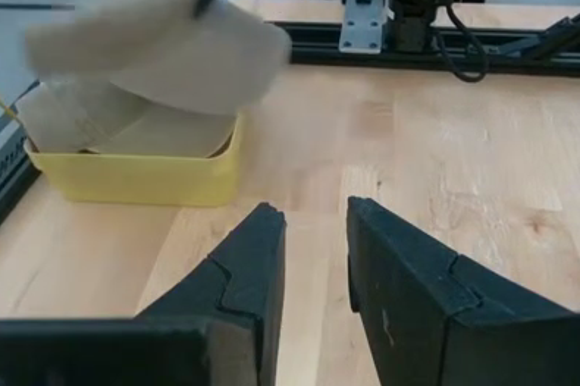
Query: Report fingertip-to-bin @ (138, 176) range. Round it.
Result: 33 centimeters
